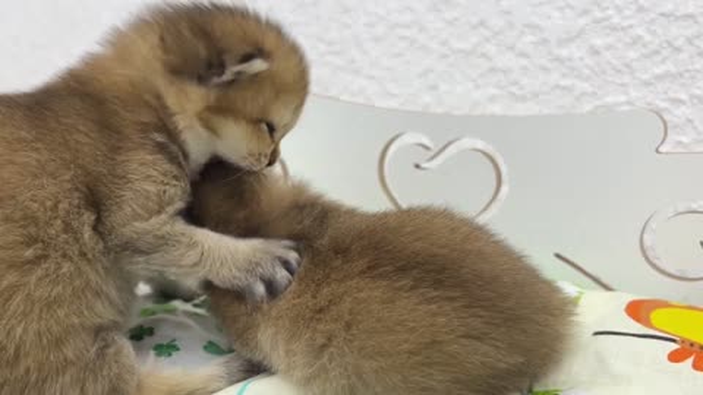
The heart-shaped cutout at pixel (440, 161) — real length in mm? Just the number.
Answer: 63
distance from camera to the heart-shaped cutout at pixel (440, 161) in mm? Just the number.
Answer: 627
